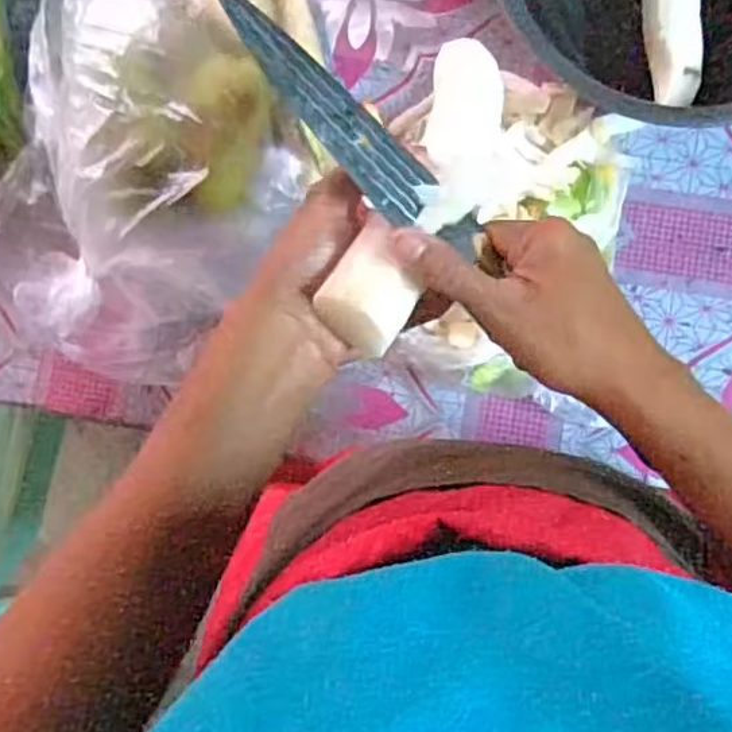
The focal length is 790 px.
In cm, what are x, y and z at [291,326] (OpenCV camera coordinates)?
(-3.2, -1.9, 37.1)

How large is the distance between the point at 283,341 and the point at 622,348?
0.154m

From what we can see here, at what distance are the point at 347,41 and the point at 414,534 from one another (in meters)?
0.456

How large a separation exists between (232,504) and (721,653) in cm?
22.7

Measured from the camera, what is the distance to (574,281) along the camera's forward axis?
0.347 metres

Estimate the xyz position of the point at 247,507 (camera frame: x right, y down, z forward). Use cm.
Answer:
(-5.2, 6.4, 37.7)

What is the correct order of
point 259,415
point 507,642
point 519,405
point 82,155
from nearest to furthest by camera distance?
point 507,642, point 259,415, point 82,155, point 519,405

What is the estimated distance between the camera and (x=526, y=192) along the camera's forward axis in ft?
1.765

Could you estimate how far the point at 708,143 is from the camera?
1.875 ft

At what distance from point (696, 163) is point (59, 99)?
18.15 inches

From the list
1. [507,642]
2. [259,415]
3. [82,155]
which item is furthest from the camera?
[82,155]

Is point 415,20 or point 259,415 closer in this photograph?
point 259,415

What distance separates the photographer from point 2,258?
602 mm

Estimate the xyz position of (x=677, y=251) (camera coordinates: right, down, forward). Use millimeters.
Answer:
(240, -89, 575)

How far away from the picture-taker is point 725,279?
56.9cm

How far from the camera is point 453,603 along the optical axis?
0.236 m

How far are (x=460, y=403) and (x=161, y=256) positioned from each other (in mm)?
243

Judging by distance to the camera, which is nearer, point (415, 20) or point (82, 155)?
point (82, 155)

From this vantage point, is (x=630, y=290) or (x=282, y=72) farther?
(x=630, y=290)

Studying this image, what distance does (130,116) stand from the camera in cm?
54.0

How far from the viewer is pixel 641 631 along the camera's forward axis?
212 mm

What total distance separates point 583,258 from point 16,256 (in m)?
0.436

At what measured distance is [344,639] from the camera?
0.737ft
